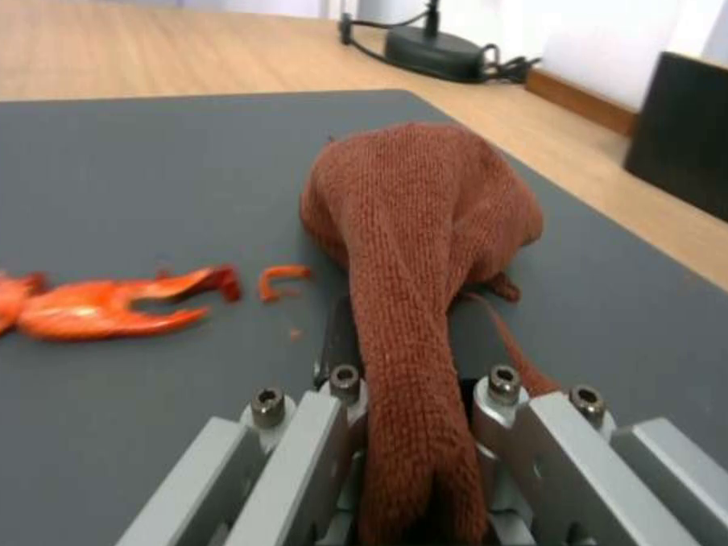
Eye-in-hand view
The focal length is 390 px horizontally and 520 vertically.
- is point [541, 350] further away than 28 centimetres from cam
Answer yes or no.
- no
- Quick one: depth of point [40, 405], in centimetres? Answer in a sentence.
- It's roughly 12.8 centimetres from the lens.
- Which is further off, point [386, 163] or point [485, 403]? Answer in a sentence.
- Point [386, 163] is the farther one.
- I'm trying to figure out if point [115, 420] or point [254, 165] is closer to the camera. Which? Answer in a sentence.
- That would be point [115, 420].
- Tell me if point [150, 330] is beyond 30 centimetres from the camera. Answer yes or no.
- no
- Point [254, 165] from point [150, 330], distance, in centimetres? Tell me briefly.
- roughly 13.1 centimetres
